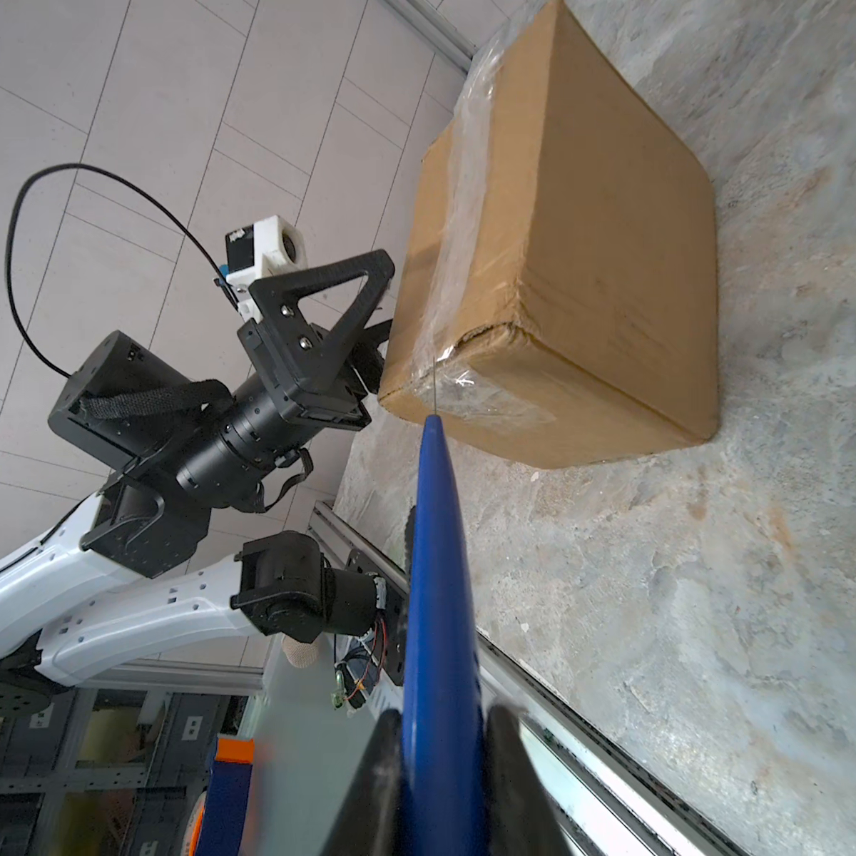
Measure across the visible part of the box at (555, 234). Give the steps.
Real size ≈ 19.1 cm
Endpoints: (415, 209), (715, 263)
Apparent size = sqrt((715 - 415)^2 + (263 - 209)^2) = 305 px
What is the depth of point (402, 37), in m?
0.761
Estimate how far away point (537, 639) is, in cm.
34.8
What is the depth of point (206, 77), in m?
0.656
